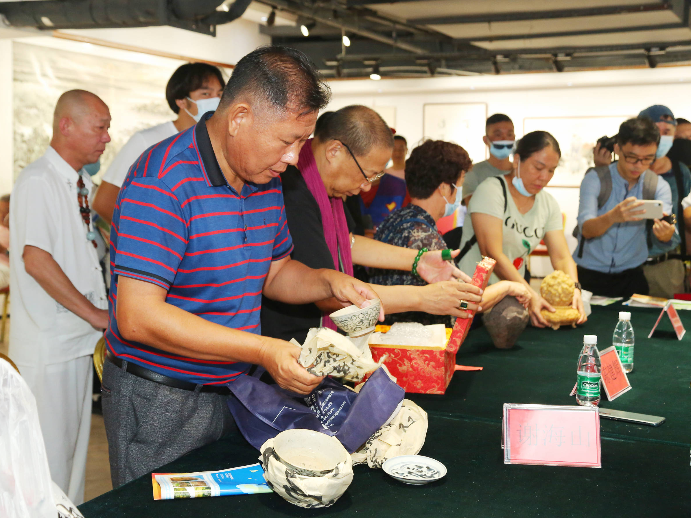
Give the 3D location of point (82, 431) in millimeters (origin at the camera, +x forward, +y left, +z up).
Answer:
(2680, 1105, -725)

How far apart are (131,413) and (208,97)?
80.7 inches

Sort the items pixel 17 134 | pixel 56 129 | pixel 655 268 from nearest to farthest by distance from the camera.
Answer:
pixel 56 129 < pixel 655 268 < pixel 17 134

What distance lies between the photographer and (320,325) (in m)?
2.13

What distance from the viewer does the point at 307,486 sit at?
1.19 m

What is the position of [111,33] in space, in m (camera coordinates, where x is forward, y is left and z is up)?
(6.82, 2.51, 2.41)

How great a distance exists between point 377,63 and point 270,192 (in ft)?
25.5

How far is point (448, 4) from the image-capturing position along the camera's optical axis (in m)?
5.35

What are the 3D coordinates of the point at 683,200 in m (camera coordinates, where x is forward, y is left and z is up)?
(4.06, -2.15, 0.37)

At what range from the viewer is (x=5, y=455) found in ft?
3.05

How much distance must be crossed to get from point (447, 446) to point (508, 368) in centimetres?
84

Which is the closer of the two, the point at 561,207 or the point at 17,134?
the point at 17,134

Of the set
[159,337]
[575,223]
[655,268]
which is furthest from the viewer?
[575,223]

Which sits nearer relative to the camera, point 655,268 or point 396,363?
point 396,363

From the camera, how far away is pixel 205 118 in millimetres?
1553

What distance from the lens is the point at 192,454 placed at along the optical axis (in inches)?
60.5

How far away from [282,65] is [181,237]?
0.44m

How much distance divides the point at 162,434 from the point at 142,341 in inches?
12.4

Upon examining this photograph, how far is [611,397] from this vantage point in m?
1.95

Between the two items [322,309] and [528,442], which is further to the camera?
[322,309]

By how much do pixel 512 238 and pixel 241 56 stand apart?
6727mm

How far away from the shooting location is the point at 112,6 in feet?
16.1

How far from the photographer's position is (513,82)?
927cm
